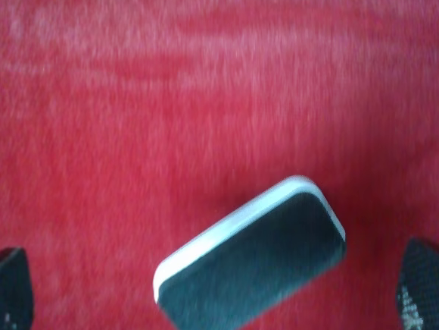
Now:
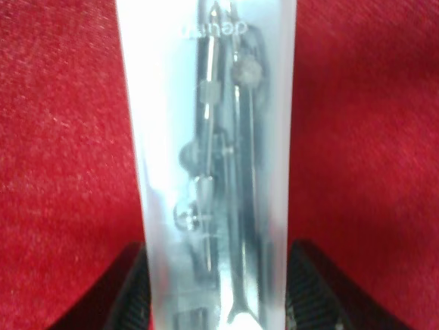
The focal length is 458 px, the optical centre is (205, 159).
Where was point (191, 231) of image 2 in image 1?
out of view
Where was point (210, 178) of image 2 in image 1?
out of view
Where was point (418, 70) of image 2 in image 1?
out of view
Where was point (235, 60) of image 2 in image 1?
out of view
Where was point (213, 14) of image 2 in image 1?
out of view
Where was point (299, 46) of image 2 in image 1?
out of view
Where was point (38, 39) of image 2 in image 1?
out of view
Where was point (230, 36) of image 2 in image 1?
out of view
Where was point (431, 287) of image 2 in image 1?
out of view
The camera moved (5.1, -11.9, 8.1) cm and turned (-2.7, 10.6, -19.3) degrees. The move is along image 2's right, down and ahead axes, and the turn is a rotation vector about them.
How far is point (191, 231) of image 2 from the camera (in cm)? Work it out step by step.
In image 1: out of view, so can't triangulate
Depth ≈ 11.4 cm
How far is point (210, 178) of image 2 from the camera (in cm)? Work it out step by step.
In image 1: out of view, so can't triangulate
Depth ≈ 11.1 cm
